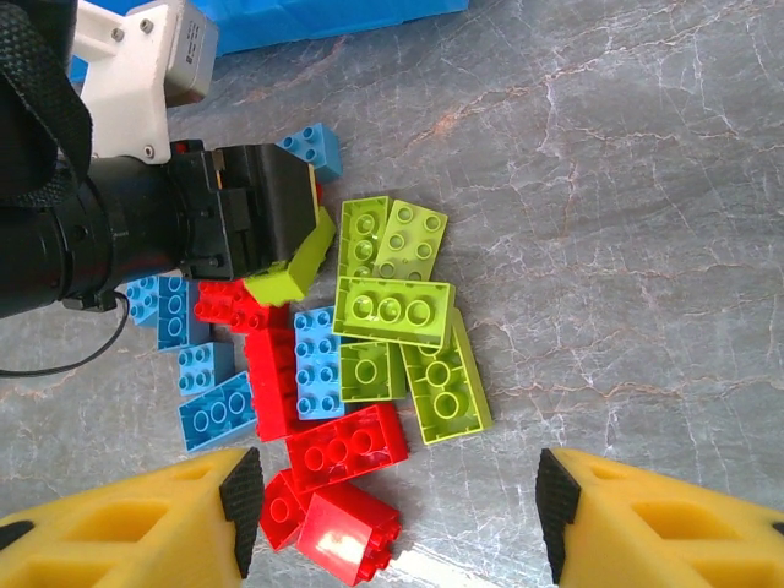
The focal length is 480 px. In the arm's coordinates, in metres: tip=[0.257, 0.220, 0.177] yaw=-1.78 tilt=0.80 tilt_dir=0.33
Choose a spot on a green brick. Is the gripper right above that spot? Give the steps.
Green brick: at (445, 382)
Spot straight below the gripper: (552, 423)
Offset right in the picture ≈ -0.047 m
Offset up in the picture ≈ 0.020 m
Picture right, in the arm's axes = (cos(yaw), sin(yaw)) = (cos(-1.78), sin(-1.78)) = (-0.208, -0.978)
Picture up, in the arm's axes = (-sin(yaw), cos(yaw)) = (0.978, -0.208)
Move = offset right × picture right + offset up × picture up = -0.047 × (-0.208, -0.978) + 0.020 × (0.978, -0.208) = (0.029, 0.042) m
Goal = tip + move = (0.257, 0.220) + (0.029, 0.042) = (0.286, 0.262) m
Length of the move = √(0.029² + 0.042²) = 0.051 m
Lined up (within 0.02 m)? 0.051 ≥ 0.02, so no
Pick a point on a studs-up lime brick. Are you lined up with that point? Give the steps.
Studs-up lime brick: at (414, 227)
Spot straight below the gripper: (552, 423)
Offset right in the picture ≈ -0.064 m
Offset up in the picture ≈ 0.106 m
Picture right, in the arm's axes = (cos(yaw), sin(yaw)) = (cos(-1.78), sin(-1.78)) = (-0.208, -0.978)
Picture up, in the arm's axes = (-sin(yaw), cos(yaw)) = (0.978, -0.208)
Move = offset right × picture right + offset up × picture up = -0.064 × (-0.208, -0.978) + 0.106 × (0.978, -0.208) = (0.117, 0.041) m
Goal = tip + move = (0.257, 0.220) + (0.117, 0.041) = (0.374, 0.261) m
Length of the move = √(0.117² + 0.041²) = 0.124 m
Lined up (within 0.02 m)? 0.124 ≥ 0.02, so no
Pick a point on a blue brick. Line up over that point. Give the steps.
Blue brick: at (316, 146)
Spot straight below the gripper: (552, 423)
Offset right in the picture ≈ -0.131 m
Offset up in the picture ≈ 0.168 m
Picture right, in the arm's axes = (cos(yaw), sin(yaw)) = (cos(-1.78), sin(-1.78)) = (-0.208, -0.978)
Picture up, in the arm's axes = (-sin(yaw), cos(yaw)) = (0.978, -0.208)
Move = offset right × picture right + offset up × picture up = -0.131 × (-0.208, -0.978) + 0.168 × (0.978, -0.208) = (0.192, 0.093) m
Goal = tip + move = (0.257, 0.220) + (0.192, 0.093) = (0.449, 0.313) m
Length of the move = √(0.192² + 0.093²) = 0.213 m
Lined up to begin with (within 0.02 m)? 0.213 ≥ 0.02, so no
